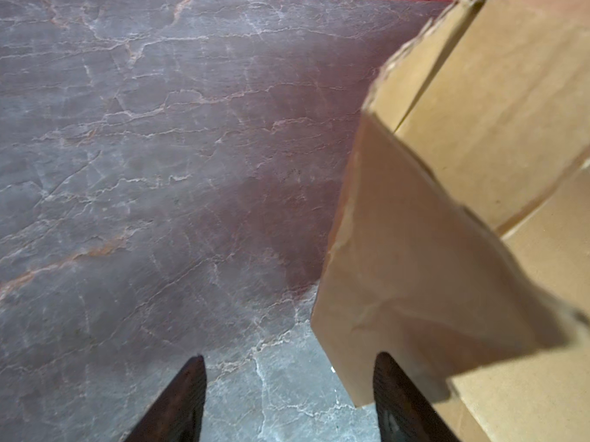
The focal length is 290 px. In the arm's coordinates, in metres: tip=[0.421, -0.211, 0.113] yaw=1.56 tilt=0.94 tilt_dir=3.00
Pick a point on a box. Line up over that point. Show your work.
Box: pixel (571, 48)
Spot straight below the gripper: (262, 363)
Gap right in the image ≈ 0.059 m
Gap up in the image ≈ 0.068 m
Image right, in the arm's axes = (cos(yaw), sin(yaw)) = (cos(1.56), sin(1.56)) = (0.011, 1.000)
Image up, in the arm's axes = (-sin(yaw), cos(yaw)) = (-1.000, 0.011)
Move = gap right × image right + gap up × image up = 0.059 × (0.011, 1.000) + 0.068 × (-1.000, 0.011) = (-0.067, 0.060) m
Goal = tip + move = (0.421, -0.211) + (-0.067, 0.060) = (0.354, -0.151) m
Distance to move = √((-0.067)² + 0.060²) = 0.090 m
Lined up to begin with (within 0.02 m)? 0.090 ≥ 0.02, so no
